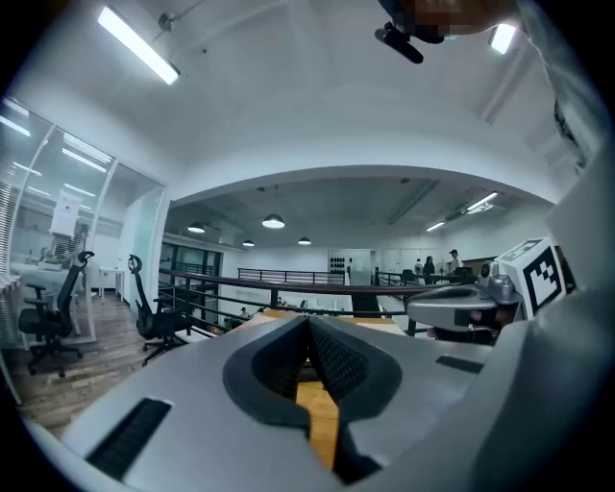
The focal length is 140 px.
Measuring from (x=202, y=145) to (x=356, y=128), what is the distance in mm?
2449

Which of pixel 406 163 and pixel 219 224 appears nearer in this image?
pixel 406 163

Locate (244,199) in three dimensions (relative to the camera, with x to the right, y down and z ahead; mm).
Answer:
(-1750, -1311, 3805)

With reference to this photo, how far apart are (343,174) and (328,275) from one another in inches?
191.12

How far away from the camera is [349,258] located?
5982 millimetres

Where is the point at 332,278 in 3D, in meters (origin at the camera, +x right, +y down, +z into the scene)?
(1.066, 1.326, 5.856)

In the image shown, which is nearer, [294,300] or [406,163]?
[406,163]

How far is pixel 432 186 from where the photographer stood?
2.978 meters

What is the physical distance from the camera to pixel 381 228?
5.584 m

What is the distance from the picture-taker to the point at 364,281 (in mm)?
5765

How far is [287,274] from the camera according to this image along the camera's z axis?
5.979m

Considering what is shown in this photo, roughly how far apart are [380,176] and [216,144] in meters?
2.409

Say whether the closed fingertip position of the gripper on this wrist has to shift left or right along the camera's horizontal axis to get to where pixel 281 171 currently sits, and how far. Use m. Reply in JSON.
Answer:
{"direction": "left", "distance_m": 0.292}

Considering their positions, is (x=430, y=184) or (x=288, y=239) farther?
(x=288, y=239)

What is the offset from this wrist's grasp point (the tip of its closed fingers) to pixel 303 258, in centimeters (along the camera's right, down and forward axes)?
(-16.6, 48.5, 588.1)

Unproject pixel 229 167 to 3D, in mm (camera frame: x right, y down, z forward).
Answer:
(-1021, -1032, 1649)

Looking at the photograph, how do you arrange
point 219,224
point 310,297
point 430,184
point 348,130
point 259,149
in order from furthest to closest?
1. point 310,297
2. point 219,224
3. point 430,184
4. point 259,149
5. point 348,130

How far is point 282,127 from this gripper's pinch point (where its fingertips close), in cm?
222.2

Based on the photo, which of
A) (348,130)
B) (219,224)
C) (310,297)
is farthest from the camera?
(310,297)

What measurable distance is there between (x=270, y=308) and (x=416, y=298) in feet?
4.054

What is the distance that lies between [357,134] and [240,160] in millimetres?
1480

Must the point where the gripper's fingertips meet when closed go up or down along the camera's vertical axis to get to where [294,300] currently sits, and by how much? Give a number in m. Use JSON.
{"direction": "down", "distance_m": 2.145}

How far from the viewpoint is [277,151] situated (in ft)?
5.067

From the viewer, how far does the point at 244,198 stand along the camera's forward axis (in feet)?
12.304

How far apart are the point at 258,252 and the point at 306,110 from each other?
18.084ft

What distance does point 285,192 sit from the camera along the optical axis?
3.660m

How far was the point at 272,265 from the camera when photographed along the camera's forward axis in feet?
19.842
